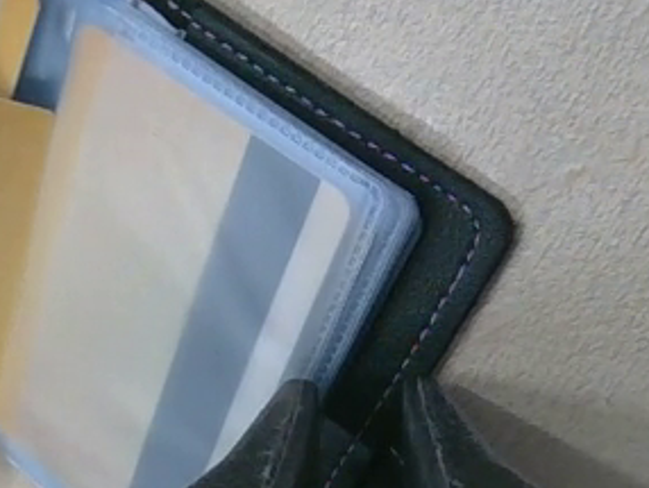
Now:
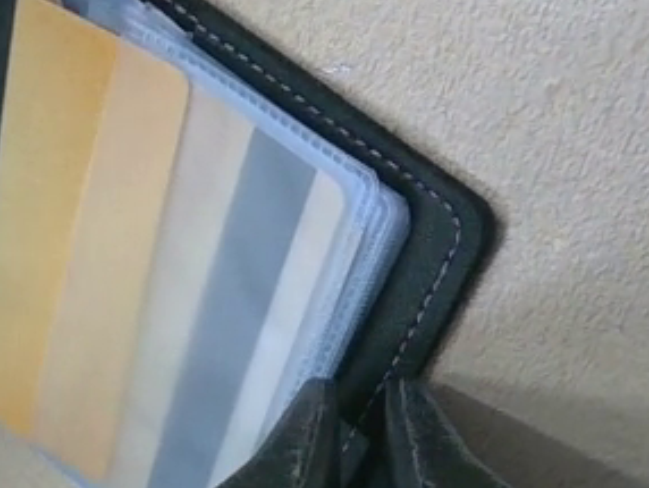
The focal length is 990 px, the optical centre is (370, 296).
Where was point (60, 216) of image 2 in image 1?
[34, 220]
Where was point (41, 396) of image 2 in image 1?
out of view
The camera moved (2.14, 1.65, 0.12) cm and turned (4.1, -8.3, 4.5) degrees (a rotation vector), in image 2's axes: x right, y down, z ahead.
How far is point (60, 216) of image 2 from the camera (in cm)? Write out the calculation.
Match in image 1: (34, 220)
Lens distortion: small
Without the rotation = (34, 220) rotated by (-4.1, 8.3, -4.5) degrees = (186, 313)
Disparity in x = 186 - 60 = 126 px
Pixels from centre = 186 - 370 = -184 px
Depth = (focal length * move right - pixels from centre * move ahead) / disparity = (990 * 2.14 - (-184) * 0.12) / 126 = (2118.6 - (-22.08)) / 126 = 2140.68 / 126 = 17.0 cm
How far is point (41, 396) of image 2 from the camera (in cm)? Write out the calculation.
Match in image 1: out of view, so can't triangulate
Estimated depth ~ 18.8 cm
